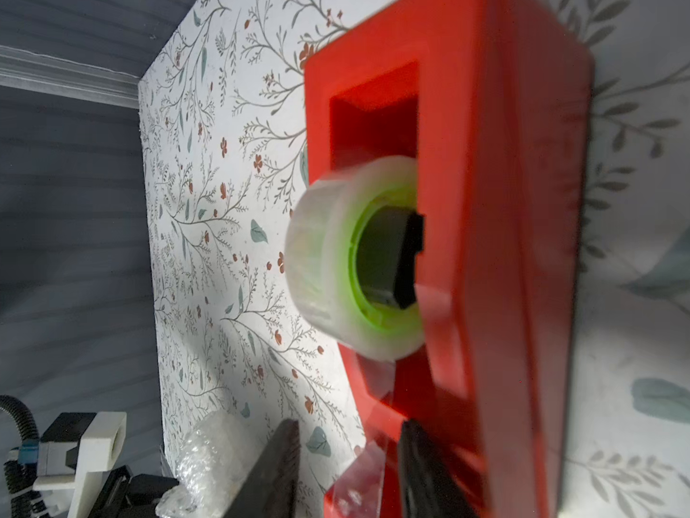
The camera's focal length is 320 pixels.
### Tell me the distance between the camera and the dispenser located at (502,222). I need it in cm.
approximately 7.0 centimetres

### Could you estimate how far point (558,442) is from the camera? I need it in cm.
approximately 10.5 centimetres

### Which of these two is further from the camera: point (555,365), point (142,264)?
point (142,264)

